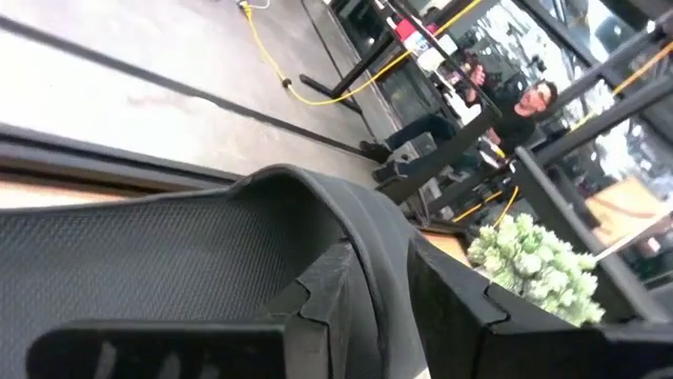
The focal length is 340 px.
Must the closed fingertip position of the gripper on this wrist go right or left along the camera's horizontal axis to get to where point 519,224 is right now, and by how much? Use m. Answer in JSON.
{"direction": "right", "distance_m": 0.211}

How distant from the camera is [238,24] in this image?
97.87 inches

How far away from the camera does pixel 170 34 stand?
1.839 metres

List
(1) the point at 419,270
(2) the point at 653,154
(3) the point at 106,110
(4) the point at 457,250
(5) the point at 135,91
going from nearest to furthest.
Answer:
(1) the point at 419,270 < (4) the point at 457,250 < (3) the point at 106,110 < (5) the point at 135,91 < (2) the point at 653,154

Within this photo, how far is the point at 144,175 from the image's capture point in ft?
0.653

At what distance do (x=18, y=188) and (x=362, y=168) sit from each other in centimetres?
241.3

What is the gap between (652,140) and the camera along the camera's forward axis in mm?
2498

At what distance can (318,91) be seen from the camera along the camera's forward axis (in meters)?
2.821

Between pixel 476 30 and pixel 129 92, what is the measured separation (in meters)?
3.369

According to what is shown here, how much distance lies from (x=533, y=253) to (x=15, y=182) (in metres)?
0.440

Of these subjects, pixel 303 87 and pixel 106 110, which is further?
pixel 303 87

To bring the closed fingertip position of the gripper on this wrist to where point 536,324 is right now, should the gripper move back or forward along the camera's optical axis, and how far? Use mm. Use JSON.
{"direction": "back", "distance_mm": 53}

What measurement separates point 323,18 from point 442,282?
465.9 cm

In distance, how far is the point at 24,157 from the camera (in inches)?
6.30

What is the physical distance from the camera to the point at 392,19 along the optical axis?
226.8cm

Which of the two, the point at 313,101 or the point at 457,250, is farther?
the point at 313,101

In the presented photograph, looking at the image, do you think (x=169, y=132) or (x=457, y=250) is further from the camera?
(x=169, y=132)

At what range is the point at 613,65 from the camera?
111.02 inches

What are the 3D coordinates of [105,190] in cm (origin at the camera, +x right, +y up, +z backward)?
(-13.1, 0.2, -18.9)

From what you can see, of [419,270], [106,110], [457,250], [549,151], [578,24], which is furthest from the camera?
[578,24]

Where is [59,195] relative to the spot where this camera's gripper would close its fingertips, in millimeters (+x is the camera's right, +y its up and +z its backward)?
(-155, 18, -64)

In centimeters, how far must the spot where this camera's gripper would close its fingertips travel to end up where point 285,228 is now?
7.0

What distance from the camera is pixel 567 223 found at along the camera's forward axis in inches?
29.99

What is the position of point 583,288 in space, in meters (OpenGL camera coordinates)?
(0.267, -0.105, -0.370)

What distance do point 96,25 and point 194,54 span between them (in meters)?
0.474

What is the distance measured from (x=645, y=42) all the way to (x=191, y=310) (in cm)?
379.3

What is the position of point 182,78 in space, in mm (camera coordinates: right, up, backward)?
(-787, 573, -1692)
